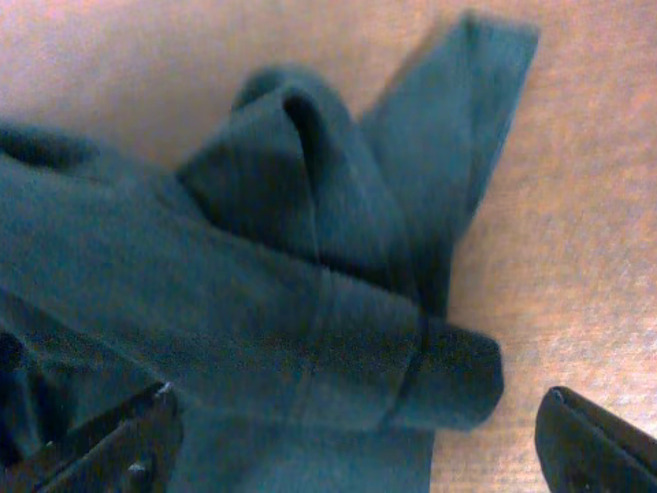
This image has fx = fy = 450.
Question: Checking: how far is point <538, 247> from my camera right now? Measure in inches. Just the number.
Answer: 5.7

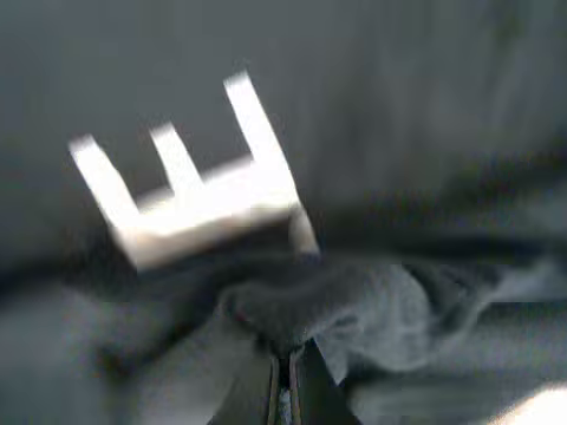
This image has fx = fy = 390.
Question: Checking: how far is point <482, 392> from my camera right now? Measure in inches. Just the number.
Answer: 6.8

